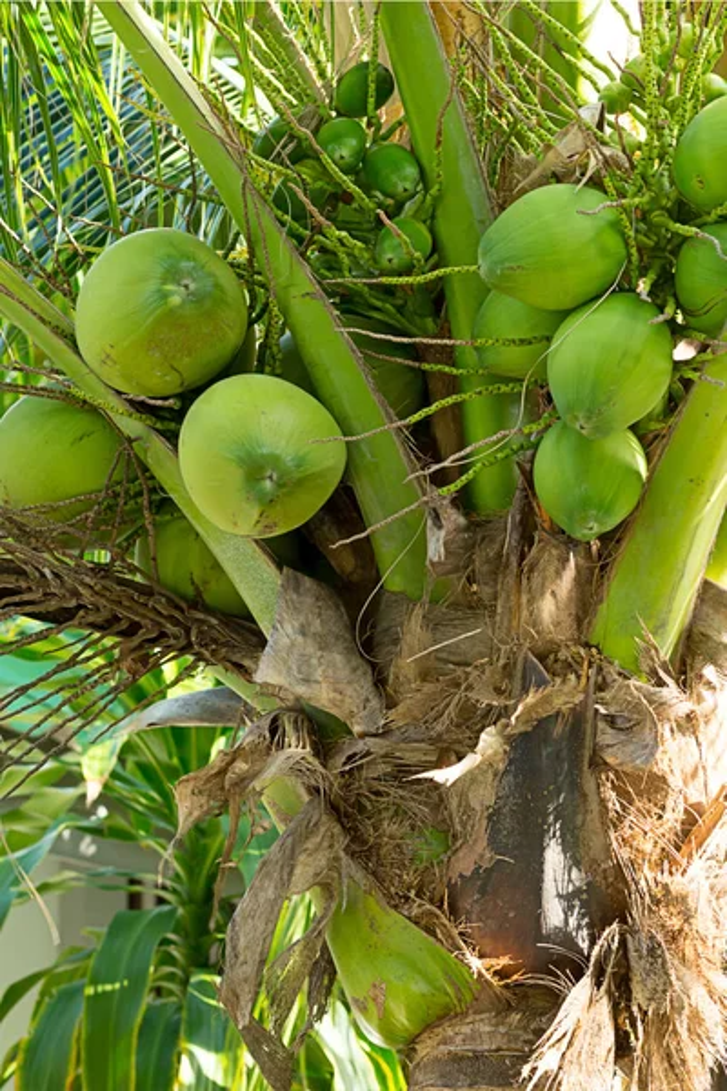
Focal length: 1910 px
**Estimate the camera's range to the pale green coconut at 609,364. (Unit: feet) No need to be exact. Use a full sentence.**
The camera's distance to the pale green coconut at 609,364 comes out to 7 ft.

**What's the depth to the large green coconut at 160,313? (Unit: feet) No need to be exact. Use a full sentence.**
The depth at the large green coconut at 160,313 is 8 ft.

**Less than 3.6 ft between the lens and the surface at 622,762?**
no

